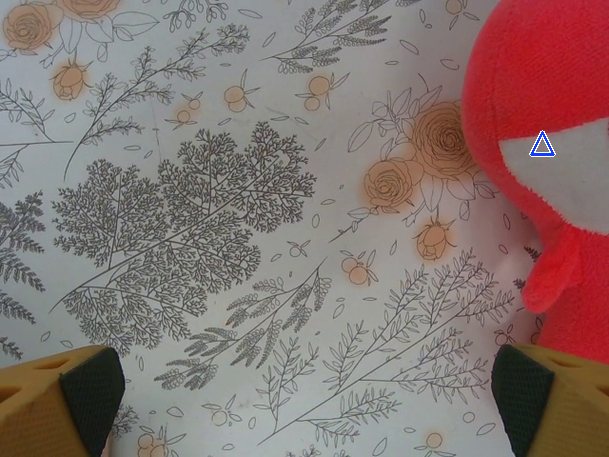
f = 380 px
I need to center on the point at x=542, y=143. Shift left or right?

From what I can see, right.

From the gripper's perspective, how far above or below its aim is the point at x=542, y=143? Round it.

Around 4 centimeters up, I think.

